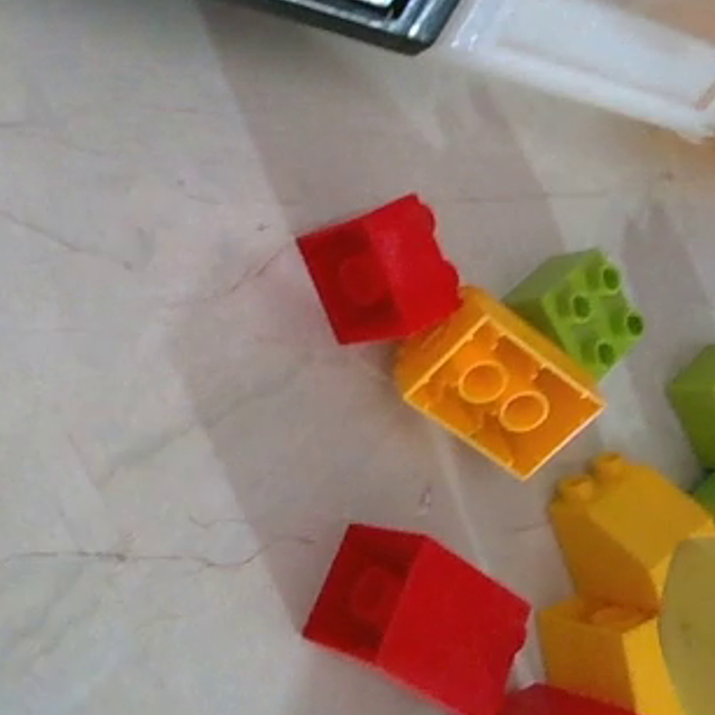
If this shot were printed on clear film and looked at from the front, would the yellow lego at [487, 376] appear on the left or right of the yellow brick at [623, 520]? left
Which is horizontally closer to the right edge of the image, the red lego at [404, 609] or the yellow brick at [623, 520]? the yellow brick
